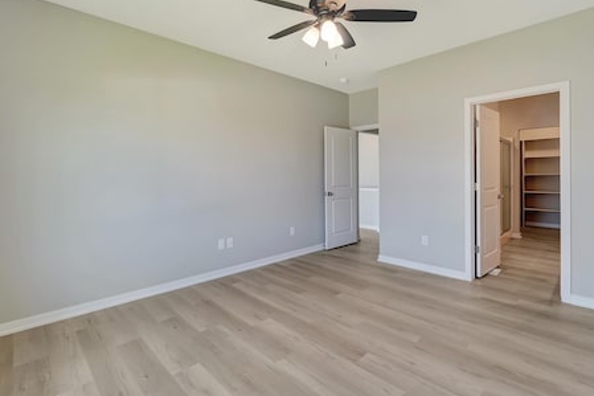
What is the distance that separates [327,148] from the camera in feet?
15.8

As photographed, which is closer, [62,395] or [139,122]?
[62,395]

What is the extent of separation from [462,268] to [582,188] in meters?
1.36

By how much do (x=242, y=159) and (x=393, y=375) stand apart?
2.79 metres

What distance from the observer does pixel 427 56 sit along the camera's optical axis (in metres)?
3.67

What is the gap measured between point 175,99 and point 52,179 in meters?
1.37

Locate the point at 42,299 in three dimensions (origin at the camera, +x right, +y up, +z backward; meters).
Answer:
(-2.13, -0.84, -2.51)

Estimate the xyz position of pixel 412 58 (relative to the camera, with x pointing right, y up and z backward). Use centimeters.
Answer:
(143, 176, -375)

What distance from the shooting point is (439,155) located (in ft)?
12.1

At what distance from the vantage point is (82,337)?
7.69ft

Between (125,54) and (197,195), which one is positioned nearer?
(125,54)

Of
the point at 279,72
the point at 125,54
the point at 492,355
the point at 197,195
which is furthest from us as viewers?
the point at 279,72

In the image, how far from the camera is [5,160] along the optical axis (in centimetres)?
227

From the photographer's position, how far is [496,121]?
12.9 feet

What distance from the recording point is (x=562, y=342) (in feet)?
7.62

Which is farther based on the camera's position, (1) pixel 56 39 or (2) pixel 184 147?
(2) pixel 184 147

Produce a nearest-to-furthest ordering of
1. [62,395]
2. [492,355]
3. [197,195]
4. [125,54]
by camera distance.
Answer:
[62,395], [492,355], [125,54], [197,195]

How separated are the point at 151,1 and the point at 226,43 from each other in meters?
0.92

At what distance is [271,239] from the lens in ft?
14.0

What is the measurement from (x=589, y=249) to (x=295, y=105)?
142 inches

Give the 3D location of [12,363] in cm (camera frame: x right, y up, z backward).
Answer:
(-189, -109, -201)

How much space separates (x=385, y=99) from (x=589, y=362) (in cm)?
321

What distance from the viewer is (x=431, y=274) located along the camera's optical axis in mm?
3794
